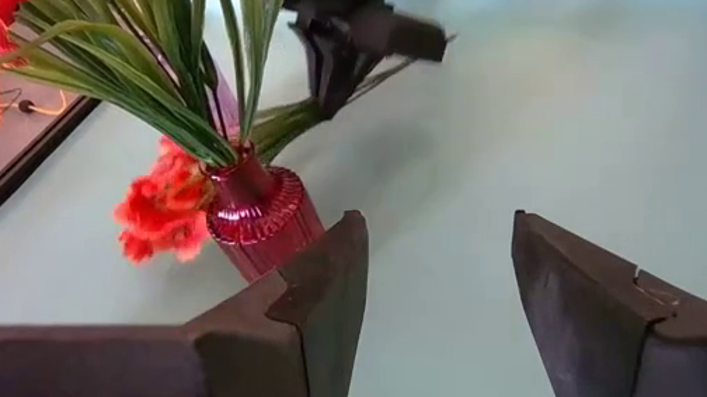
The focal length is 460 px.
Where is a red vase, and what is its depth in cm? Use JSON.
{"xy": [264, 223], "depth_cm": 25.0}
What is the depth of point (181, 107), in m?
0.198
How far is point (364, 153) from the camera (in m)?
0.398
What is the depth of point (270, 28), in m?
0.202
